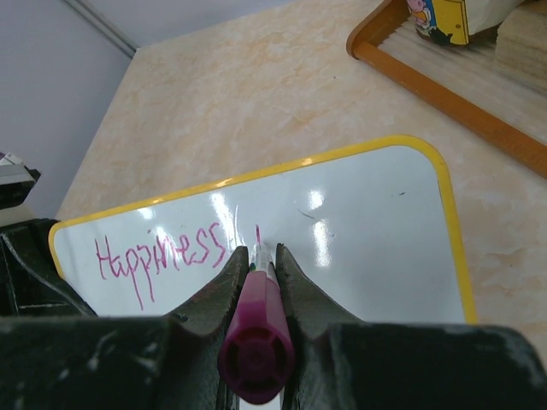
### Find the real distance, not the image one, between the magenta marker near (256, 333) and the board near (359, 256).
13.4 cm

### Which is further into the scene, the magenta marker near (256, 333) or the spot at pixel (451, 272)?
The spot at pixel (451, 272)

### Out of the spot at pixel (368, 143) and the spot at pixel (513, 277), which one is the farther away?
The spot at pixel (513, 277)

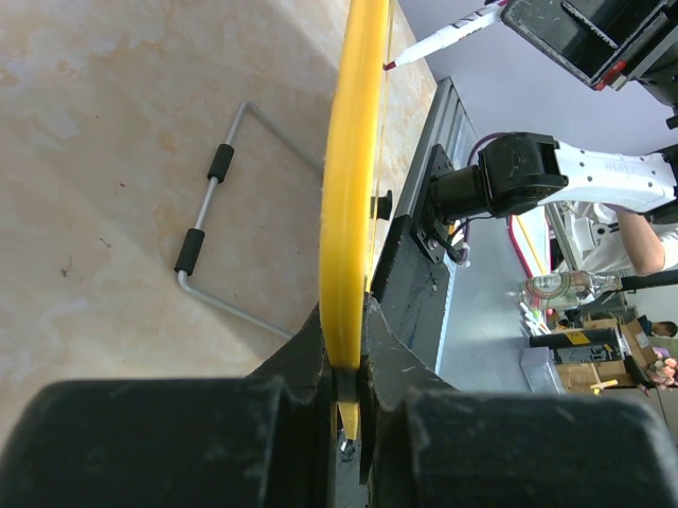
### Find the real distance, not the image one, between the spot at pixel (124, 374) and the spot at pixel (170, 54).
19.1 cm

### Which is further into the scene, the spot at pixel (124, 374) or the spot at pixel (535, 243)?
The spot at pixel (535, 243)

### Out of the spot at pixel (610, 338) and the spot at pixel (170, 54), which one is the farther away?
The spot at pixel (610, 338)

